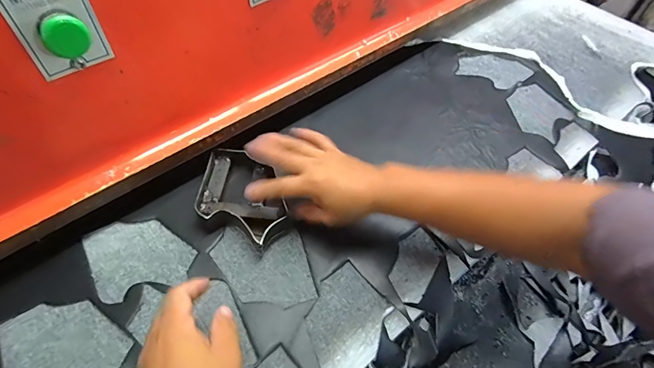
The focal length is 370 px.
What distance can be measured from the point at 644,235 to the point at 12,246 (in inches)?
22.37

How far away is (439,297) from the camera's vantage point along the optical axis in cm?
43.4

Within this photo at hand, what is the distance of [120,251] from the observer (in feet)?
1.45

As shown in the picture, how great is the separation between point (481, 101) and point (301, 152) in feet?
1.22

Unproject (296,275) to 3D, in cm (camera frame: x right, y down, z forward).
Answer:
(-3.6, 10.7, 43.9)

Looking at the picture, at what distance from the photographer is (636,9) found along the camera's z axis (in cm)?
171.4

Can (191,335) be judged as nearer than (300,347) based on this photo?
Yes

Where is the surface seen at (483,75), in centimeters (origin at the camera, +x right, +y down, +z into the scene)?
(28.8, -20.0, 69.0)

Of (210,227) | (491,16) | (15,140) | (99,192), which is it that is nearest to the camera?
(15,140)

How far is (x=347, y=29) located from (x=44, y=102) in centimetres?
39.1

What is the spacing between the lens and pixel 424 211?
0.39 m

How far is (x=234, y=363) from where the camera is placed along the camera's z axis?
288mm

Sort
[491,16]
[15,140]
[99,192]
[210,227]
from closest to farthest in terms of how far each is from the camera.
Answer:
[15,140] < [99,192] < [210,227] < [491,16]

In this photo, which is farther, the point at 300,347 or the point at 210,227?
the point at 210,227

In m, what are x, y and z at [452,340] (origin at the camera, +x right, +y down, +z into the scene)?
(0.141, 0.175, 0.421)

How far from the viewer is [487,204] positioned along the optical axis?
359mm

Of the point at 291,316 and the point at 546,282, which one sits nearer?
the point at 291,316

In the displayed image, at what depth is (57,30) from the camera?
295mm

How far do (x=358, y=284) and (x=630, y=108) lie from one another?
0.58 meters

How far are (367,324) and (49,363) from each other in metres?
0.32

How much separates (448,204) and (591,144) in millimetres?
372

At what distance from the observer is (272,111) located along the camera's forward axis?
0.53 m

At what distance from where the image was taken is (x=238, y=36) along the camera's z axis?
0.44 meters
